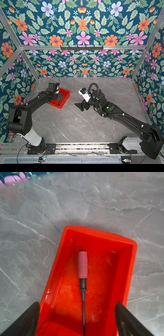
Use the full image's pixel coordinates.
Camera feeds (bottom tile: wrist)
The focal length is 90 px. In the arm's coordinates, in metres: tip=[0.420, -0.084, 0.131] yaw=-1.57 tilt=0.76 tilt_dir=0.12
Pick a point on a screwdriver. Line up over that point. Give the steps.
Screwdriver: at (82, 271)
Going straight down, the gripper lands at: (84, 294)
Error right in the image ≈ -0.002 m
Error up in the image ≈ 0.043 m
Image right, in the arm's axes = (cos(yaw), sin(yaw)) = (cos(-1.57), sin(-1.57)) = (0.001, -1.000)
Image up, in the arm's axes = (-sin(yaw), cos(yaw)) = (1.000, 0.001)
Move = error right × image right + error up × image up = -0.002 × (0.001, -1.000) + 0.043 × (1.000, 0.001) = (0.043, 0.002) m
Target = tip + move = (0.420, -0.084) + (0.043, 0.002) = (0.463, -0.082) m
Distance to move = √(0.043² + 0.002²) = 0.043 m
Already lined up (within 0.02 m)? 0.043 ≥ 0.02, so no
